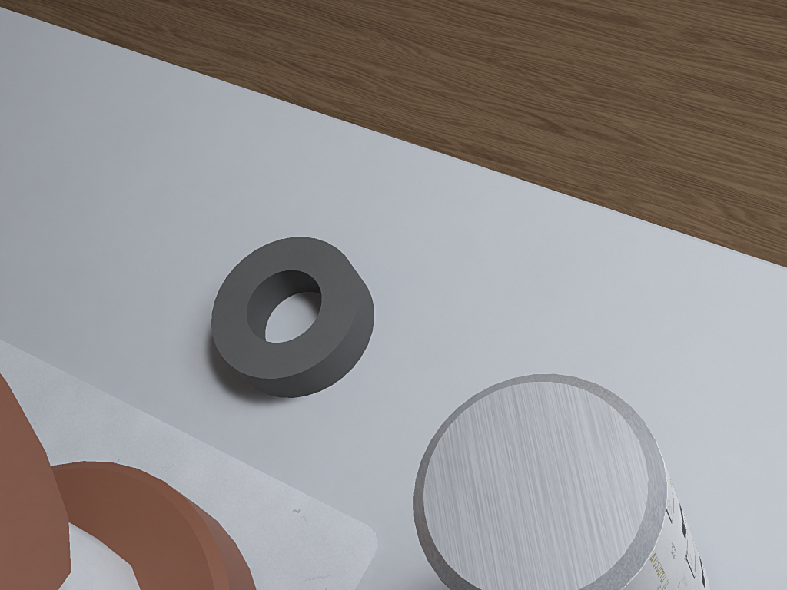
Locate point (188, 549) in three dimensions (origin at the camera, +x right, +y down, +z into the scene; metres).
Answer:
(-0.071, 0.089, 0.439)

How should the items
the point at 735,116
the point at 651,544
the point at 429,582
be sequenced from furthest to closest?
the point at 735,116 → the point at 429,582 → the point at 651,544

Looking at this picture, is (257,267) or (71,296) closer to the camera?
(257,267)

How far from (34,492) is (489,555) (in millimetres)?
129

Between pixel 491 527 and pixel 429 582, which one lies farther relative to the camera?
pixel 429 582

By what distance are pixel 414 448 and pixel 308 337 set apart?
5.9 centimetres

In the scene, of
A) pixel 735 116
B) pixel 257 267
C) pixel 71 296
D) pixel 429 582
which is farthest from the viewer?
pixel 735 116

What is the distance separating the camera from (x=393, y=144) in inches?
21.24

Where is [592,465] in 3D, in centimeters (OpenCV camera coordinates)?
(5.0, 4.3, 31.6)

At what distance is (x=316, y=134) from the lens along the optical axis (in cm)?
55.6

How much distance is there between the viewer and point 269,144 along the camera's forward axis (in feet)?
1.843

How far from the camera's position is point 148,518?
449 mm

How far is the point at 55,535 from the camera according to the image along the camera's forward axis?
1.135ft

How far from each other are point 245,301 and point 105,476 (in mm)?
89

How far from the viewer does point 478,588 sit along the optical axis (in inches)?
12.24

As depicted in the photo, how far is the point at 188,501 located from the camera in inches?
17.86

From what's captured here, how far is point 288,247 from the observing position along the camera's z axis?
508 millimetres

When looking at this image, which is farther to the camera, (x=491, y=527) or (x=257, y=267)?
(x=257, y=267)

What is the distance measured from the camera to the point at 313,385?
1.604ft

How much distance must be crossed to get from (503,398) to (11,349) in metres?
0.294

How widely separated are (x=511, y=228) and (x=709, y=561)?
15.4 centimetres

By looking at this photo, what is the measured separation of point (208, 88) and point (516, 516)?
13.15 inches

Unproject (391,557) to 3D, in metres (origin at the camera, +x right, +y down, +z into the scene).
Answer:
(-0.001, 0.095, 0.453)
